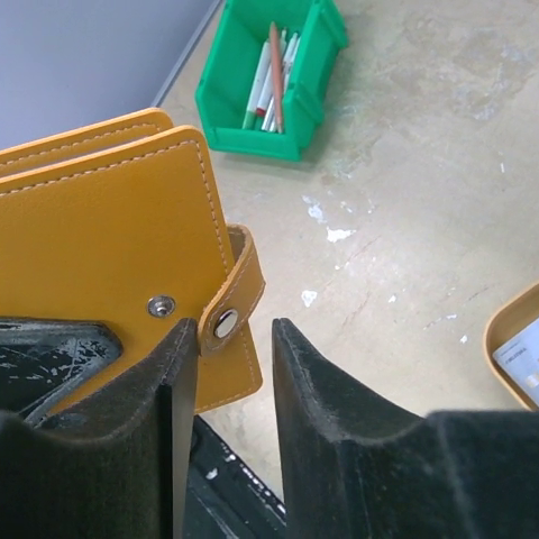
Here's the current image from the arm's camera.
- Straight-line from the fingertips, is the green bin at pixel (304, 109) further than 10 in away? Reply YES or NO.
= YES.
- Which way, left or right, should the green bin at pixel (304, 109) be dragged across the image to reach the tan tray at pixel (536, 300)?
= right
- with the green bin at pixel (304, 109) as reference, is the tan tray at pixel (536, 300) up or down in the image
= down
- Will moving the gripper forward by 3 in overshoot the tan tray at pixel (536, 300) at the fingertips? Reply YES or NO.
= NO.
